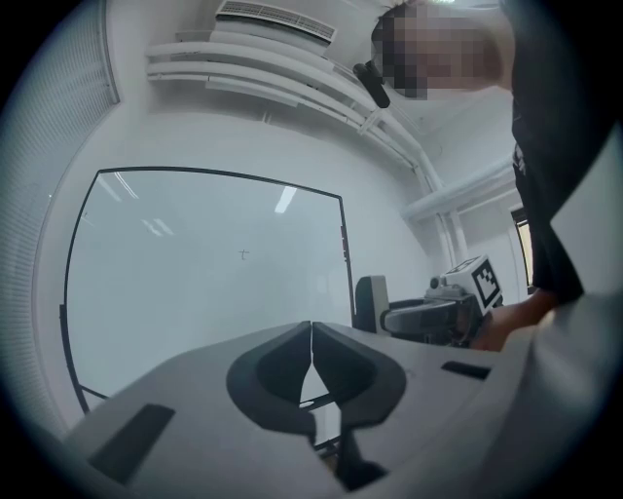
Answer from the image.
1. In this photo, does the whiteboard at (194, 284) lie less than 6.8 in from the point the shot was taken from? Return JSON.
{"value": false}
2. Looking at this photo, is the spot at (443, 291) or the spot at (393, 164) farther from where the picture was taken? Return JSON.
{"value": "spot at (393, 164)"}
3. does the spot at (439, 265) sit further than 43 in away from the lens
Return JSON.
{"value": true}
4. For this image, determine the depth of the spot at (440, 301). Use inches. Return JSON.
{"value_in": 6.4}
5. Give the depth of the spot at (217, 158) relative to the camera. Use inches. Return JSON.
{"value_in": 31.4}
